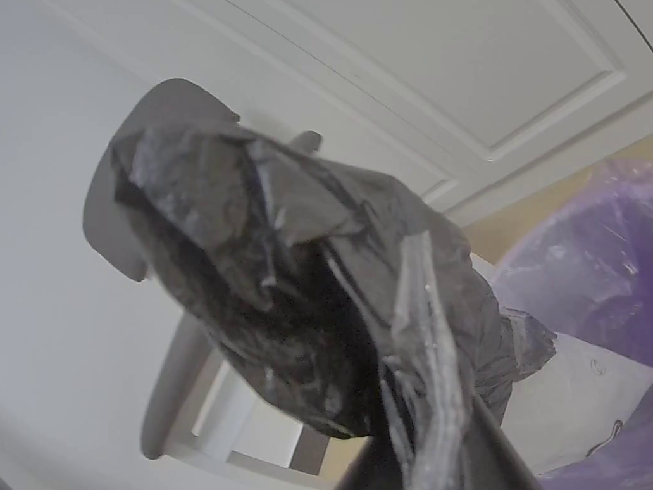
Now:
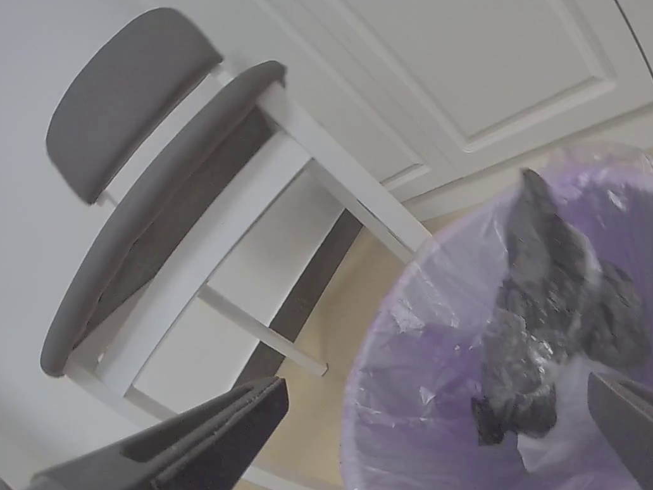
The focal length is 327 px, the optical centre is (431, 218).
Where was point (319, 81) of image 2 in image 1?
[337, 120]
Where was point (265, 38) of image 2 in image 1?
[276, 90]
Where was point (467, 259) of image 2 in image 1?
[528, 286]
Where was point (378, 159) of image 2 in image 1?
[406, 182]
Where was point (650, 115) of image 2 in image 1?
out of view
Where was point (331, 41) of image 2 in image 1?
[342, 81]
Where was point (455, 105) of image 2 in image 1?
[474, 120]
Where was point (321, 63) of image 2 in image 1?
[336, 103]
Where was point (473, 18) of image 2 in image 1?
[477, 37]
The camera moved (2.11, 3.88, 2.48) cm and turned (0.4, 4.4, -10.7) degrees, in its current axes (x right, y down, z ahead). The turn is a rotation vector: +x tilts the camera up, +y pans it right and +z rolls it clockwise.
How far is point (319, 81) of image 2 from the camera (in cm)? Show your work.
Same point in image 1: (337, 120)
Lens distortion: too large to triangulate
Depth ≈ 61.9 cm
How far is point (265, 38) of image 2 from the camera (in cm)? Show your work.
Same point in image 1: (276, 90)
Lens distortion: too large to triangulate
Depth ≈ 57.2 cm
